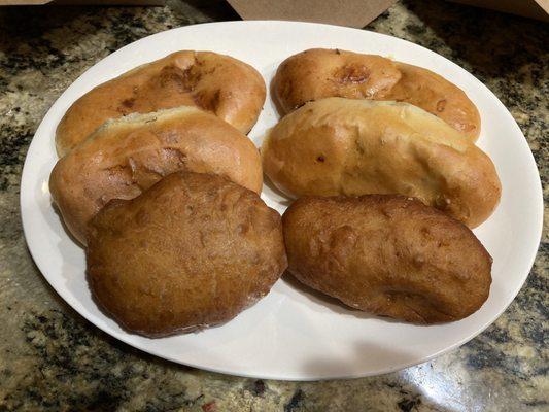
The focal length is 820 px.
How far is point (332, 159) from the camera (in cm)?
48.9
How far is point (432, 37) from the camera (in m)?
0.67
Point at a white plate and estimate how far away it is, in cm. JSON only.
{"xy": [293, 310], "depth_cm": 48.0}
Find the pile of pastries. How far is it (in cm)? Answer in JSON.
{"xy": [318, 153], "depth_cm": 49.2}
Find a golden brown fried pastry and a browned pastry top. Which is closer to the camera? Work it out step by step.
Golden brown fried pastry: pixel (381, 156), depth ≈ 47.7 cm
Browned pastry top: pixel (169, 92), depth ≈ 52.9 cm
Compare the depths: 47.7 < 52.9
Closer: golden brown fried pastry
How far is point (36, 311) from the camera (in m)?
0.51
